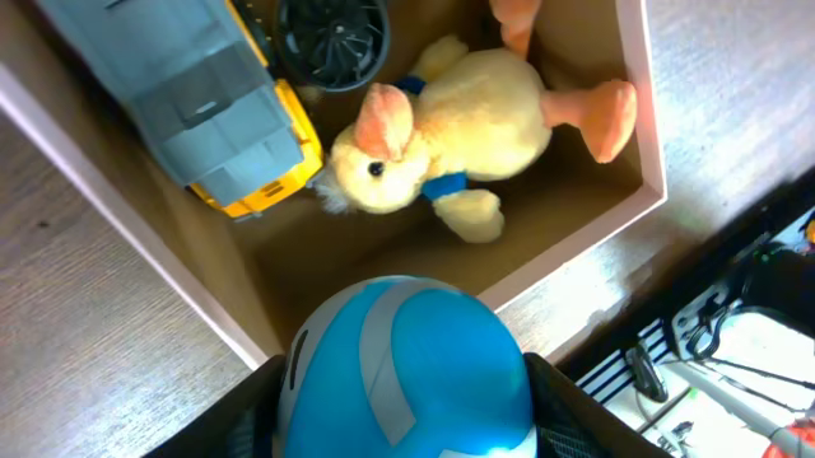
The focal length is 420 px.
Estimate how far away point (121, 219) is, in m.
0.118
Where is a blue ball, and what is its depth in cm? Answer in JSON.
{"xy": [405, 382], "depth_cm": 7.1}
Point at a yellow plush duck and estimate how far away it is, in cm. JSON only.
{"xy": [471, 132], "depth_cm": 18.4}
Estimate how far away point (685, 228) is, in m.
0.359
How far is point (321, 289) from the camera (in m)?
0.253
